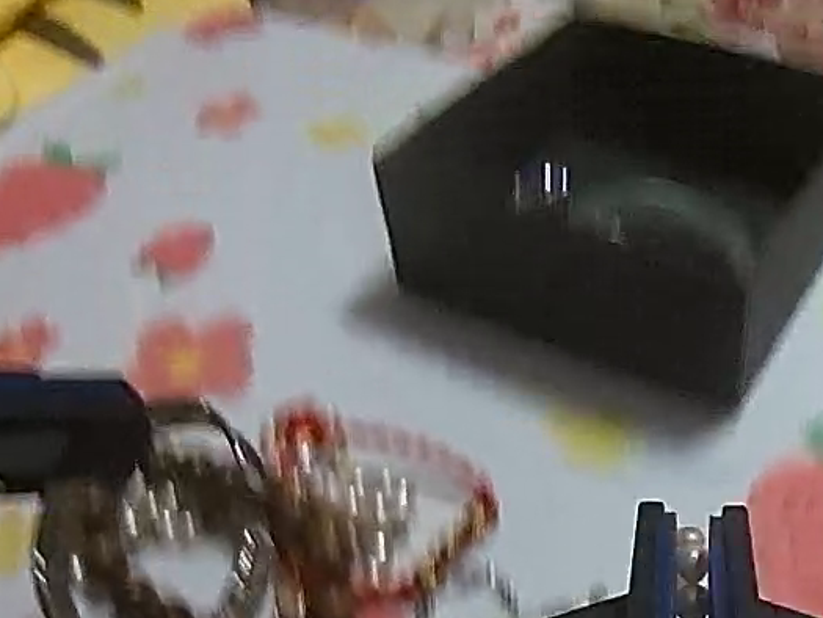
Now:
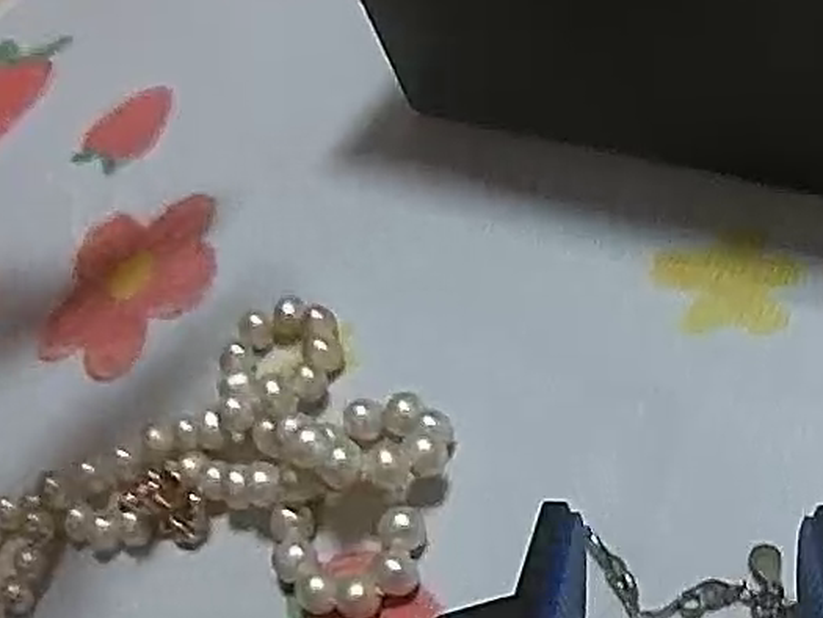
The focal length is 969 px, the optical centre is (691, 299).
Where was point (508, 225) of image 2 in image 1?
[459, 379]
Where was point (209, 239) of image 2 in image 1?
[247, 350]
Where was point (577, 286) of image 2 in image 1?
[500, 425]
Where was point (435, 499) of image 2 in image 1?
[399, 538]
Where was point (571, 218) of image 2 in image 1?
[500, 382]
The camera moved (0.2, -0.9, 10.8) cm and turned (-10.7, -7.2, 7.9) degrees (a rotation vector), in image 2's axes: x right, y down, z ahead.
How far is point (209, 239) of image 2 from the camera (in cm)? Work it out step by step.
Match in image 1: (247, 350)
Lens distortion: too large to triangulate
Depth by eye ≈ 20.8 cm
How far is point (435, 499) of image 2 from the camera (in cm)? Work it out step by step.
Match in image 1: (399, 538)
Lens distortion: too large to triangulate
Depth by eye ≈ 15.7 cm
